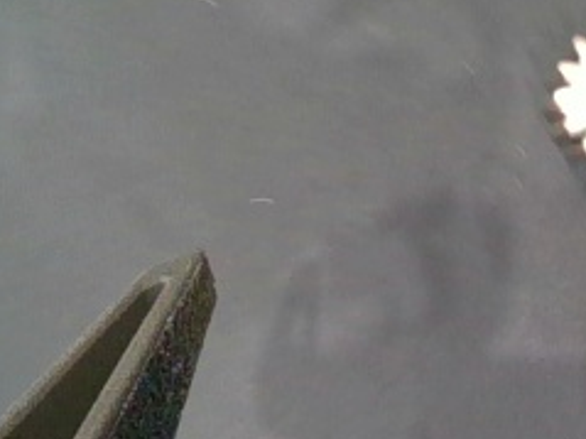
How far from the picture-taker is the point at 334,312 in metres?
0.265

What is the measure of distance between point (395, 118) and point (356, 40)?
0.027m

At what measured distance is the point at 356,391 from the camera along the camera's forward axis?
265 millimetres

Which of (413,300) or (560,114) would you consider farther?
(413,300)

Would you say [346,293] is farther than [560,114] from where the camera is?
Yes

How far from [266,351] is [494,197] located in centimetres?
9.1

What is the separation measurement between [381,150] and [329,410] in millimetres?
88

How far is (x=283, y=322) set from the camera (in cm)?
26.8

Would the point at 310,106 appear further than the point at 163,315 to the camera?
Yes

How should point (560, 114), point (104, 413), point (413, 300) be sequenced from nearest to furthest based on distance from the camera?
point (104, 413), point (560, 114), point (413, 300)

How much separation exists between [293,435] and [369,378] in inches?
1.27

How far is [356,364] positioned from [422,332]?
0.081ft

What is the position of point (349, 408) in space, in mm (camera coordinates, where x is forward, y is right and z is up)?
(266, 19, -64)

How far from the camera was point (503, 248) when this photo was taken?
0.257 metres

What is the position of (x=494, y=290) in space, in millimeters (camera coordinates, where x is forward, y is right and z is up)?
(258, 67, -23)

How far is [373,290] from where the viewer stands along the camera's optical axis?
0.263 meters

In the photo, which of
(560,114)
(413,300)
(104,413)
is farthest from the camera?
(413,300)

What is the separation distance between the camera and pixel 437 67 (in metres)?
0.258

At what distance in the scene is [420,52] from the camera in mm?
259

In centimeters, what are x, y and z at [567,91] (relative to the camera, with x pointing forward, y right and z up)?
(22.9, 8.1, 3.8)

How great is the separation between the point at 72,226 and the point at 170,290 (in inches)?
6.57

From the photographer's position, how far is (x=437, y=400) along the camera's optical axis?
0.262 meters

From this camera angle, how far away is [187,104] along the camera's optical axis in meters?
0.269
